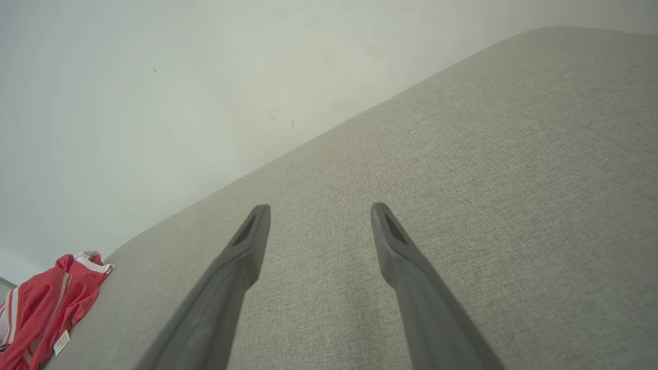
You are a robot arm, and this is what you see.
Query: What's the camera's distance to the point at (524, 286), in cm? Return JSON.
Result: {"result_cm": 13.8}
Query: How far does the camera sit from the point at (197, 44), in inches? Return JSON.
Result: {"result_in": 19.7}
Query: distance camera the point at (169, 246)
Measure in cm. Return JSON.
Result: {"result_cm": 38.9}
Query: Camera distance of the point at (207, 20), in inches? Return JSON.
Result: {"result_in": 18.8}
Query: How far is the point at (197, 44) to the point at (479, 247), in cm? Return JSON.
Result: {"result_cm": 60.6}
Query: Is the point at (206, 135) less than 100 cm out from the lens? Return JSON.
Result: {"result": true}
